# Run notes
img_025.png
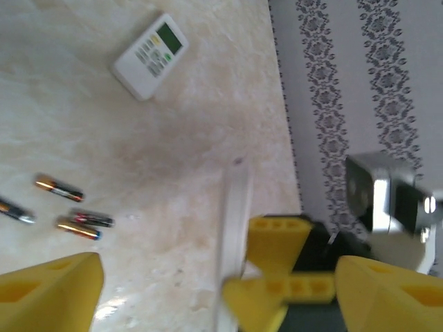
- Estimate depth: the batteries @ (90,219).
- around 10.7 inches
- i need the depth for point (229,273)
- around 6.1 inches
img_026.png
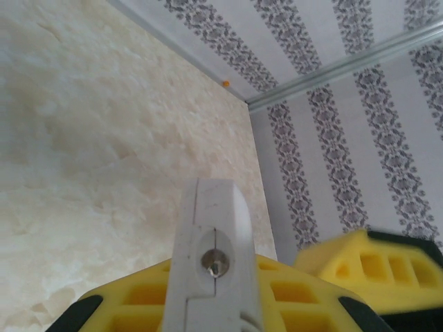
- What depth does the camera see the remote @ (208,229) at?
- around 2.1 inches
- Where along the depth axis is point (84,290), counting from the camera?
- around 11.1 inches
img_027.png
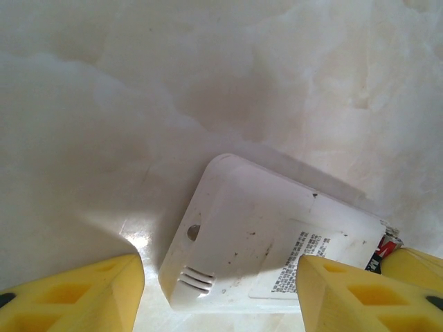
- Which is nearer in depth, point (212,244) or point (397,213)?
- point (212,244)
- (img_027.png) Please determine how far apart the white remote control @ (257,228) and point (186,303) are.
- around 1.3 inches
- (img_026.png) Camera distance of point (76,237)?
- around 11.4 inches
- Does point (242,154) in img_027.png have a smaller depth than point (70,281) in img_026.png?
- yep
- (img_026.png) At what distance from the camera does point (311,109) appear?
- around 32.4 inches
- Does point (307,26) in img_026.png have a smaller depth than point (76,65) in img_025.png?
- nope
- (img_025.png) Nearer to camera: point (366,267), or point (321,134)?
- point (366,267)
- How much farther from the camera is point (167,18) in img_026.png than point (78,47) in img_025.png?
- 9.6 inches
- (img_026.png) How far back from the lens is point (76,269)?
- around 11.0 inches
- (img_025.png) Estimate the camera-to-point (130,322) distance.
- around 11.8 inches
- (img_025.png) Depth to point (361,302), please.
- around 3.1 inches
